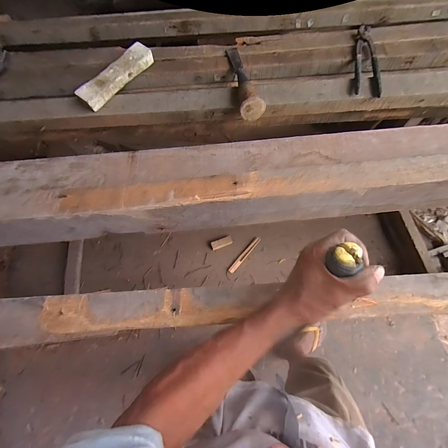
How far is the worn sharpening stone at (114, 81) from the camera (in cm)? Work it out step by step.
Endpoints: (84, 102), (148, 47)
Actual size ~ 19.0 cm
Apparent size = sqrt((148 - 84)**2 + (102 - 47)**2) = 84 px
Focal length ~ 250 px
Depth = focal length * actual size / apparent size = 250 * 19.0 / 84 = 56.5 cm
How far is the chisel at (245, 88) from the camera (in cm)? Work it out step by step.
Endpoints: (235, 47), (253, 121)
Actual size ~ 17.0 cm
Apparent size = sqrt((253 - 235)**2 + (121 - 47)**2) = 76 px
Depth = focal length * actual size / apparent size = 250 * 17.0 / 76 = 55.9 cm
